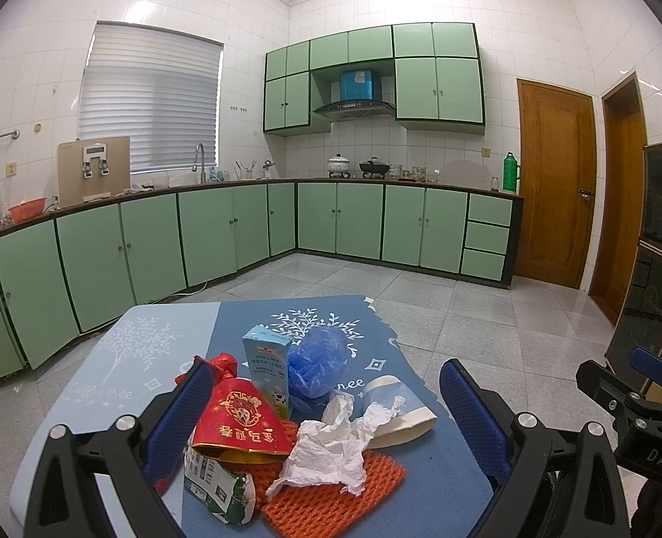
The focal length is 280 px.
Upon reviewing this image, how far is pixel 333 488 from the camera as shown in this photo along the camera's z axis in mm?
189

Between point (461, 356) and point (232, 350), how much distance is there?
1.164 m

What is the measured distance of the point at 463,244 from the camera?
2119 mm

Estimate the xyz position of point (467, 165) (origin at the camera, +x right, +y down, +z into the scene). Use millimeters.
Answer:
(1321, -1011, 2367)

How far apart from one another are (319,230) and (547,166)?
240.6cm

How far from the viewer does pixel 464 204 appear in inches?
79.87

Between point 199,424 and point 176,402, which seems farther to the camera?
point 199,424

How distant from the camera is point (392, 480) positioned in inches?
8.07

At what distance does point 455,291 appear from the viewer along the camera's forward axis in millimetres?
1974

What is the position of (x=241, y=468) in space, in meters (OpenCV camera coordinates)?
(-0.078, 0.173, 0.191)

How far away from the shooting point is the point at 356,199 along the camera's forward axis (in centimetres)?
248.9

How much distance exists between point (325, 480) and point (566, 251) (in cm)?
300.7

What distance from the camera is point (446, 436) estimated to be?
10.53 inches

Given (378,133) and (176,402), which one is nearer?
(176,402)

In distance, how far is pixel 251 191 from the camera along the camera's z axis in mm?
2257

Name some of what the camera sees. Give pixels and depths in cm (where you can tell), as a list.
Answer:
- red gift bag (239,421): 20.7 cm
- crumpled white tissue (331,446): 21.6 cm
- orange foam net (327,496)
- blue plastic bag (315,363): 28.3 cm
- flattened paper cup (407,414): 26.6 cm
- small table (418,515)

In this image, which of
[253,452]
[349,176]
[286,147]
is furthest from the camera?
[286,147]

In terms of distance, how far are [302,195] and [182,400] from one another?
2.806 metres
